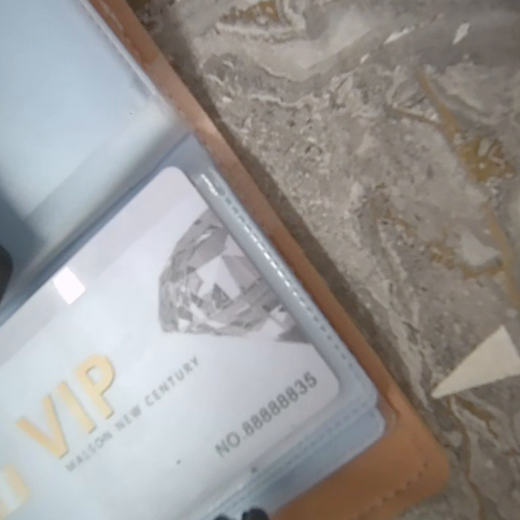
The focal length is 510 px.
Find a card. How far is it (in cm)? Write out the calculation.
Pixel: (153, 378)
Opposite edges: (31, 298), (204, 509)
Size in pixels = √((204 − 31)² + (509 − 298)²) = 273 px
Actual size ≈ 5.5 cm
Depth = focal length × actual size ÷ size in pixels = 510 × 5.5 ÷ 273 = 10.3 cm
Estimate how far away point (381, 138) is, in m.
0.106
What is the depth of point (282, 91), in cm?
11.0
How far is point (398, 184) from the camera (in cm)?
10.5
